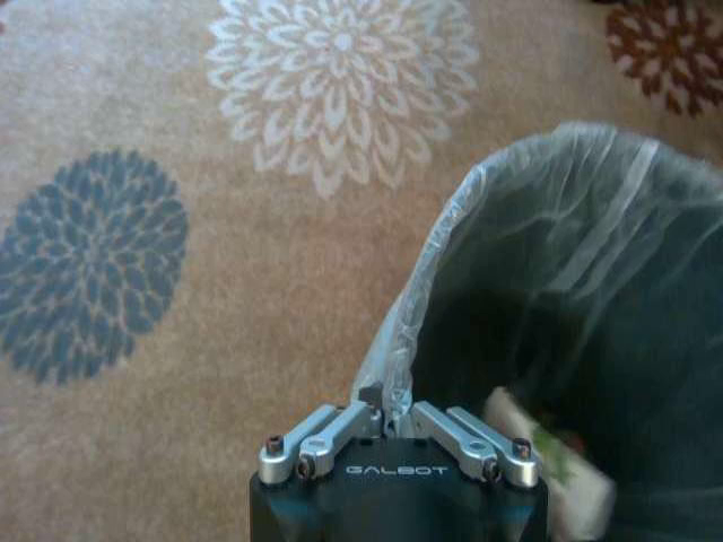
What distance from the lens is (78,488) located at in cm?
39.7

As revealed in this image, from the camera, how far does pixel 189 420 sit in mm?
423

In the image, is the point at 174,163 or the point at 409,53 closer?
the point at 174,163

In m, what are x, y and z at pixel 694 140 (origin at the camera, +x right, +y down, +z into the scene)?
(0.505, -0.152, 0.561)

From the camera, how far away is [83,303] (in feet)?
1.511

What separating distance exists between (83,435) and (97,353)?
71 mm

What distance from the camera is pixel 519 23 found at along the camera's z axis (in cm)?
62.0

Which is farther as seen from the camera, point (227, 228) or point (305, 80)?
point (305, 80)

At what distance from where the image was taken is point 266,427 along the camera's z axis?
1.392ft

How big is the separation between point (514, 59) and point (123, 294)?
633 mm

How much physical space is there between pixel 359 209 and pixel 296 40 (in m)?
0.308

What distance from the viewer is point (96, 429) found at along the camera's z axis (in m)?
0.415

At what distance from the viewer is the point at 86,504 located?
394 millimetres

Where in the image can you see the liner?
(542, 260)

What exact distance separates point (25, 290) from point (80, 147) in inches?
6.74

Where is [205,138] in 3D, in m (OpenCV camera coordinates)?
(-0.244, -0.153, 0.553)

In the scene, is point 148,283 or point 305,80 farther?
point 305,80

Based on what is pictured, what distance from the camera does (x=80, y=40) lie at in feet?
1.960
